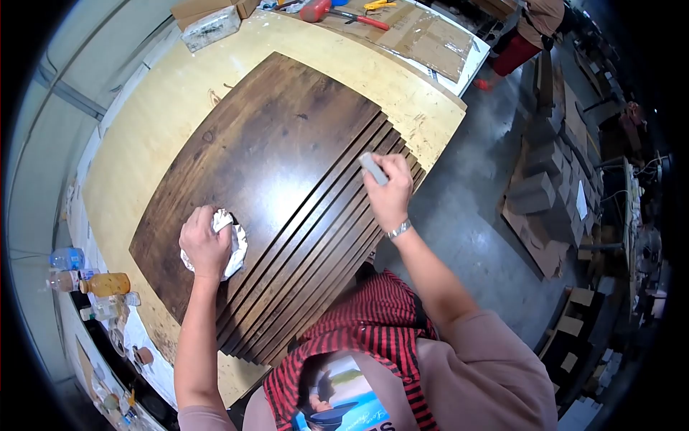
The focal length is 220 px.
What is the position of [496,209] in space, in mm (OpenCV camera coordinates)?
(1119, -11, 1313)

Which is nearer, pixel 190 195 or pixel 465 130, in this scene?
pixel 190 195

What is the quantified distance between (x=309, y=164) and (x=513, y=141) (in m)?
1.749

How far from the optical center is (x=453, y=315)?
300 mm

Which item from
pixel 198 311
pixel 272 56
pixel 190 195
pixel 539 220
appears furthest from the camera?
pixel 539 220

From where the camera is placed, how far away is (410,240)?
1.111 feet

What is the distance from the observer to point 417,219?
135.8cm

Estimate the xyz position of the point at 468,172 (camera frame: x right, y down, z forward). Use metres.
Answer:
(0.887, -0.271, 1.343)

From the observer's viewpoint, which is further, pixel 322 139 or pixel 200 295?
pixel 322 139

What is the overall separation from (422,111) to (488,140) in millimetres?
1309

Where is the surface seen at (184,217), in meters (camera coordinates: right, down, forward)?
(-0.301, 0.012, 0.342)

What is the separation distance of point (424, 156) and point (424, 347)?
1.373 ft

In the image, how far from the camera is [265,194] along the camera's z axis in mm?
353

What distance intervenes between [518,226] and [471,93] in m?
1.084

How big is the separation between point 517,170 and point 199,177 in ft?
5.647

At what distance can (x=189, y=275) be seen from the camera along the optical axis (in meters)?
0.329

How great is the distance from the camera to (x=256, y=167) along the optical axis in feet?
1.172

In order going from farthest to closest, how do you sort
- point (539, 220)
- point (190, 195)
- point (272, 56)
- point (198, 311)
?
point (539, 220)
point (272, 56)
point (190, 195)
point (198, 311)

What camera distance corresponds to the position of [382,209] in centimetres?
33.8

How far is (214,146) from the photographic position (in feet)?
1.182

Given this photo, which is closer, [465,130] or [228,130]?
[228,130]

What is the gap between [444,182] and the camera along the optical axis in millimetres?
1343

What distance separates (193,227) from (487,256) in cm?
165.8
